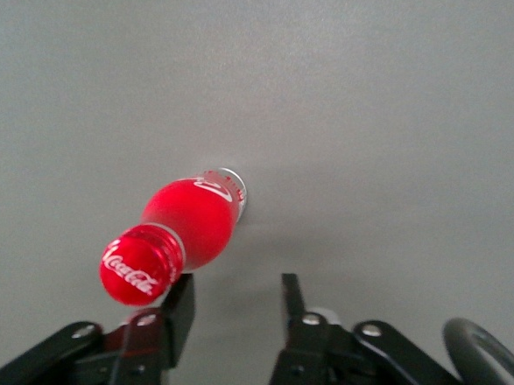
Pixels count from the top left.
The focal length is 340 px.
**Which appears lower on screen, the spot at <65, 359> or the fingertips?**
the spot at <65, 359>

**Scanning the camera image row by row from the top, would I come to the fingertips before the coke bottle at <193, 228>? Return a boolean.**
false

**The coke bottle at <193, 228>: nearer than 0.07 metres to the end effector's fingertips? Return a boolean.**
true

